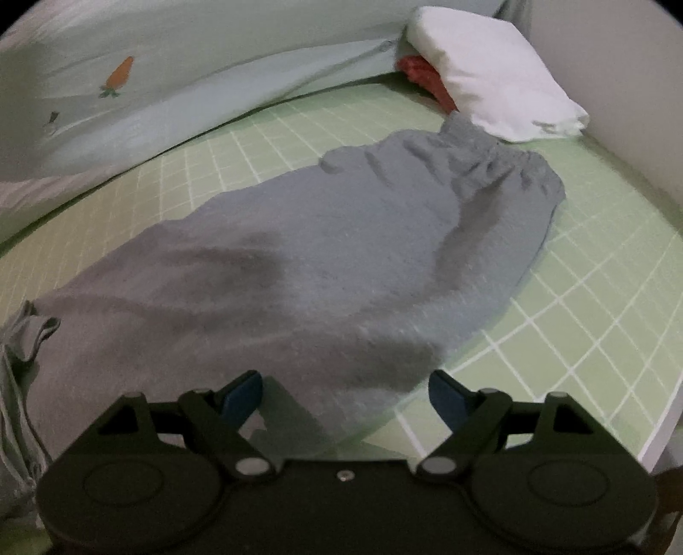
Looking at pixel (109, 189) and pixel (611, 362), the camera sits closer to pixel (611, 362).
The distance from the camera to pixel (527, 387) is 15.6 cm.
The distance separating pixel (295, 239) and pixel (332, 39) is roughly 39.4 cm.
